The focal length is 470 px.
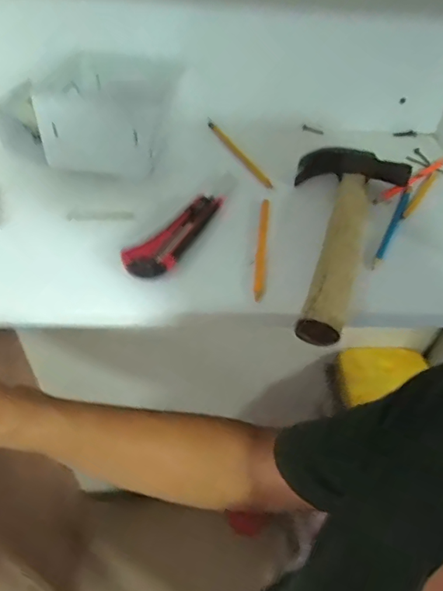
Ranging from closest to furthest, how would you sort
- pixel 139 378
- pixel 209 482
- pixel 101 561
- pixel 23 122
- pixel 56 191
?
1. pixel 209 482
2. pixel 56 191
3. pixel 23 122
4. pixel 139 378
5. pixel 101 561

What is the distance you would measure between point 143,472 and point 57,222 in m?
0.258

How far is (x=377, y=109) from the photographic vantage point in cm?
63.0

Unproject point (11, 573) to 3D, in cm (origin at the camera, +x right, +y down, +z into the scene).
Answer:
(-40.7, 53.9, 90.6)

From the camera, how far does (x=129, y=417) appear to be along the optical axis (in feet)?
1.361

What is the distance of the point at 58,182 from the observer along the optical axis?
49.8 centimetres

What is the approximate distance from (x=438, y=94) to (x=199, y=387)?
2.535 ft

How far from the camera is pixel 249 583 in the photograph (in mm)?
1707

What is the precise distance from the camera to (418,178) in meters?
0.556

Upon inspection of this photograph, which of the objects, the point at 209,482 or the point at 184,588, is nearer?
the point at 209,482

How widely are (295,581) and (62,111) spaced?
56.5 centimetres

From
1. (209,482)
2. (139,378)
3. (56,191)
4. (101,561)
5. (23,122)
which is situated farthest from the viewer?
(101,561)

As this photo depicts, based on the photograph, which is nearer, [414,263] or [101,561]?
[414,263]

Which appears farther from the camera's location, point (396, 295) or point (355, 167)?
point (355, 167)

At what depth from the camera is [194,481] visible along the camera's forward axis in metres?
0.427

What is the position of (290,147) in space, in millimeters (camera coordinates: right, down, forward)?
(100, -212, 671)

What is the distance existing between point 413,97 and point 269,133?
0.193m

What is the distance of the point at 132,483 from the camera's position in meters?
0.420

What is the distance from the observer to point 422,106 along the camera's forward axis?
0.610 metres

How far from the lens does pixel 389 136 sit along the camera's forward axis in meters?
0.627

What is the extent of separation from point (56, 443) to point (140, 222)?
0.775 feet

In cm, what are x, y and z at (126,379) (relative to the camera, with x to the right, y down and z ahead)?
(-22.7, 20.1, 112.0)

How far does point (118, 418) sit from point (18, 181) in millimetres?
269
